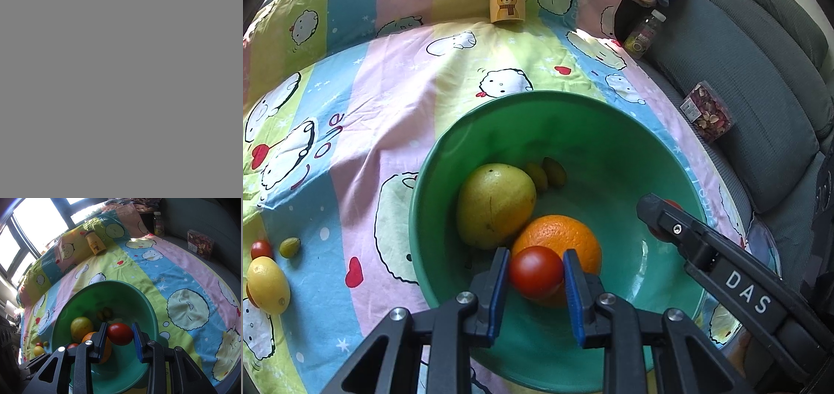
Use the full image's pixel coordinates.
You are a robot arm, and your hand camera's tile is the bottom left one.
<question>Please compute the straight-line distance between pixel (x=171, y=310) and the bowl at (x=149, y=312). Use mm. Digits only.</question>
<answer>96</answer>
<question>Please report the distance between the lens and the bowl at (x=149, y=312). Use mm. Digits only.</question>
<answer>119</answer>
<question>Can you tell me which is farther away, pixel (x=113, y=315) or pixel (x=87, y=337)?</question>
<answer>pixel (x=113, y=315)</answer>
<question>If you stretched a string from pixel (x=87, y=337) straight to pixel (x=122, y=327), how long would it be? Use mm. Digits only.</question>
<answer>87</answer>
<question>I'm trying to tell which is farther from the camera, pixel (x=119, y=243) or pixel (x=63, y=351).</question>
<answer>pixel (x=119, y=243)</answer>
<question>What's the 3D distance pixel (x=113, y=315) to pixel (x=119, y=243)? Use mm. Digits only.</question>
<answer>420</answer>
<question>What's the distance to pixel (x=122, y=327) from the camera position? Use mm. Digits only.</question>
<answer>105</answer>
